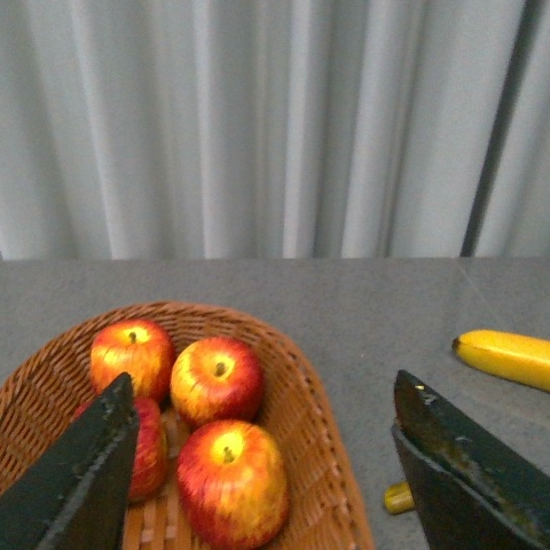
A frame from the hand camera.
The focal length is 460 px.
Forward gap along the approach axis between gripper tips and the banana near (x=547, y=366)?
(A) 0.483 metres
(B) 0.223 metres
B
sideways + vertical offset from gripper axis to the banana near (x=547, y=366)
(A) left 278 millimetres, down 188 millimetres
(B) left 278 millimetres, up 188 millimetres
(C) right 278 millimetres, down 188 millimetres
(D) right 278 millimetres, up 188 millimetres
C
